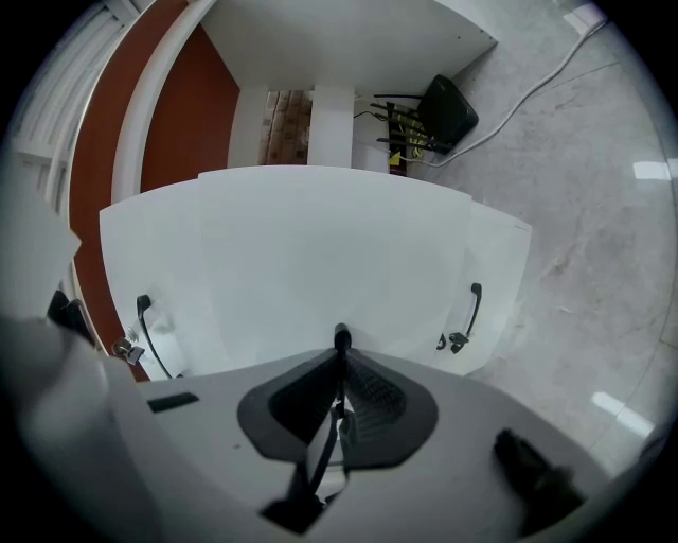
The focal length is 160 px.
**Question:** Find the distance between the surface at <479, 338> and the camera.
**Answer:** Estimated at 23.0 cm.

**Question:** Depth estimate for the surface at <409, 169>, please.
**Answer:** It's about 62.1 cm away.

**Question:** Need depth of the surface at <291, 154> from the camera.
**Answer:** About 61.5 cm.

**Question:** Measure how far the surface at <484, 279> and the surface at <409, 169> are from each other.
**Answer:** Straight line: 63.8 cm.

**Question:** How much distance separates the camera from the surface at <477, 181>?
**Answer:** It's roughly 31.2 cm from the lens.

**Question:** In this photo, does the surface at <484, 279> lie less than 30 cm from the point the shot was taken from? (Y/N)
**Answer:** Y

